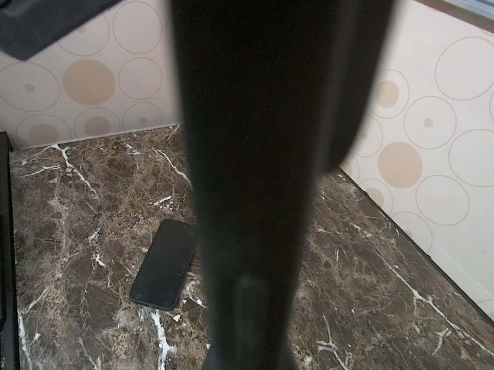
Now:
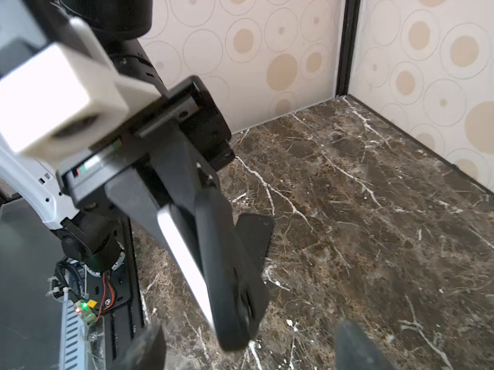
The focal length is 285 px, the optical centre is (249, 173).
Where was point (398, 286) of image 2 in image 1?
[317, 306]
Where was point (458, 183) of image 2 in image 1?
[368, 209]
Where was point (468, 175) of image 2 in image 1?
[375, 202]
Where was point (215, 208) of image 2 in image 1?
moved
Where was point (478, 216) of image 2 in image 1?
[382, 241]
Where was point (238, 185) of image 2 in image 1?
[162, 186]
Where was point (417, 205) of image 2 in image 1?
[336, 226]
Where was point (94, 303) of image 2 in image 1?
out of view
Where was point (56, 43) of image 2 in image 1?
moved
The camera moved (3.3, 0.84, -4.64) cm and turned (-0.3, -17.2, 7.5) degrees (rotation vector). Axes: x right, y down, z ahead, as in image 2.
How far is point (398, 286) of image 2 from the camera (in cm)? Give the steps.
Match in image 1: (317, 306)
Lens distortion: small, but non-square pixels can throw off triangulation
Depth by eye ≈ 47.5 cm
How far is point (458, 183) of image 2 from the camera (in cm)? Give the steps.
Match in image 1: (368, 209)
Lens distortion: small
With the camera's turn undone = (368, 209) rotated by (0.3, 17.2, -7.5) degrees = (491, 189)
Parallax in x = 491 − 458 = 33 px
Pixels from centre = 491 − 249 = 242 px
Depth = (focal length × move right − pixels from centre × move ahead) / parallax = (285 × 3.3 − 242 × (-4.64)) / 33 = (940.5 − (-1122.88)) / 33 = 2063.38 / 33 = 62.5 cm
